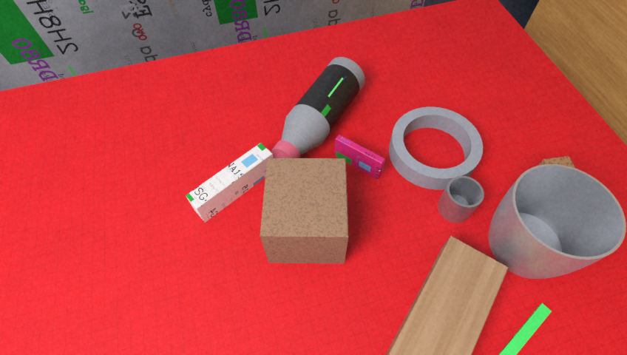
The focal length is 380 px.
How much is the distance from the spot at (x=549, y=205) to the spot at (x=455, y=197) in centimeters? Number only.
9.0

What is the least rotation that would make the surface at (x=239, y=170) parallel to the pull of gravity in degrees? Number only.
90

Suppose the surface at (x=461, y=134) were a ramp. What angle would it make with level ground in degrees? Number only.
90

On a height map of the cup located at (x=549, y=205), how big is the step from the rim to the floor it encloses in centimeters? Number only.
7.8

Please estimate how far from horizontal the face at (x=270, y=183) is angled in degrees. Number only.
0

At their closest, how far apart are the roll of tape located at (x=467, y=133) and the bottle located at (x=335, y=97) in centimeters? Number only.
6.1

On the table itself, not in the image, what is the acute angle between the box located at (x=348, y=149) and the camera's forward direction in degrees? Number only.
54

